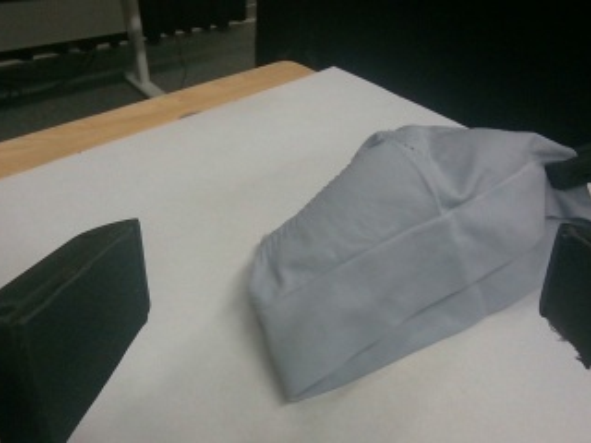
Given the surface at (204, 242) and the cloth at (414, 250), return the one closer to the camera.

the cloth at (414, 250)

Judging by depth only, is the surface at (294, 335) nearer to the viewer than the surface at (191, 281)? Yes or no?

yes

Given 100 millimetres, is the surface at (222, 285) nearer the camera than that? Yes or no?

no

